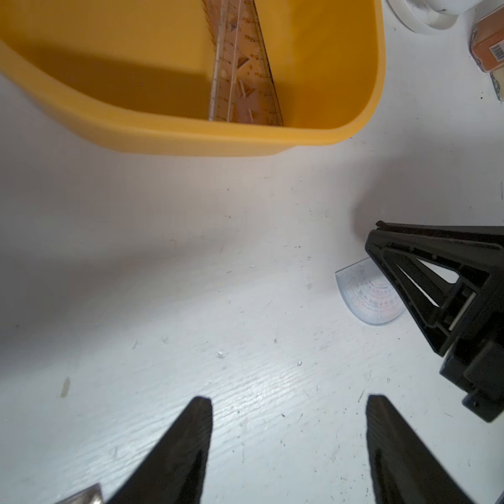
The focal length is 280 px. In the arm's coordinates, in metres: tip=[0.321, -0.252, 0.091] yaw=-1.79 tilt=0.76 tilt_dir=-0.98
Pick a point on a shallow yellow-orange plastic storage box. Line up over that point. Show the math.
Shallow yellow-orange plastic storage box: at (114, 64)
Where the gripper would land: (214, 348)
Gap right in the picture ≈ -0.052 m
Gap up in the picture ≈ 0.135 m
Picture right, in the arm's axes = (cos(yaw), sin(yaw)) = (cos(-1.79), sin(-1.79)) = (-0.217, -0.976)
Picture up, in the arm's axes = (-sin(yaw), cos(yaw)) = (0.976, -0.217)
Move = gap right · picture right + gap up · picture up = -0.052 · (-0.217, -0.976) + 0.135 · (0.976, -0.217) = (0.143, 0.021) m
New position = tip + move = (0.321, -0.252) + (0.143, 0.021) = (0.464, -0.231) m
Length of the move = √(0.143² + 0.021²) = 0.145 m
Lined up before the move (within 0.02 m)? 0.145 ≥ 0.02, so no
